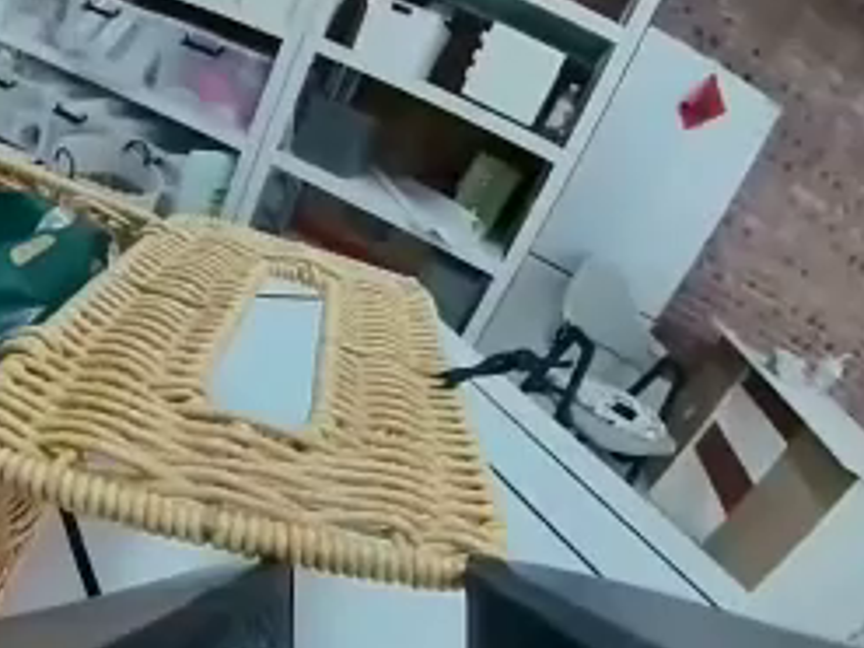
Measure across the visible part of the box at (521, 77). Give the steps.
Physical size ≈ 27.9 cm
Opposite edges: (473, 54), (552, 93)
Apparent size = √((552 - 473)² + (93 - 54)²) = 88 px
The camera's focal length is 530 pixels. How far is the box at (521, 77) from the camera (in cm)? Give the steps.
Depth = focal length · physical size / apparent size = 530 · 27.9 / 88 = 168.0 cm
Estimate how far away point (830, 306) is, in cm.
207.5
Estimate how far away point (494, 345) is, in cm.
188.6
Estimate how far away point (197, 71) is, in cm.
183.5
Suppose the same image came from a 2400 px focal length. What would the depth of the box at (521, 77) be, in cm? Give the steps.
Depth = focal length · physical size / apparent size = 2400 · 27.9 / 88 = 760.9 cm
